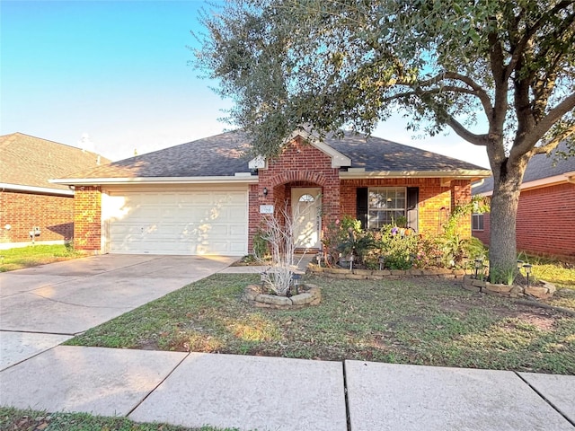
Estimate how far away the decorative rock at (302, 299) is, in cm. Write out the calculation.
Opposite edges: (291, 301), (312, 297)
Actual span ≈ 33.7 cm
Span in the image = √((312 − 291)² + (301 − 297)²) = 21 px
Focal length ≈ 320 px
Depth = focal length × actual span ÷ span in the image = 320 × 33.7 ÷ 21 = 513.5 cm
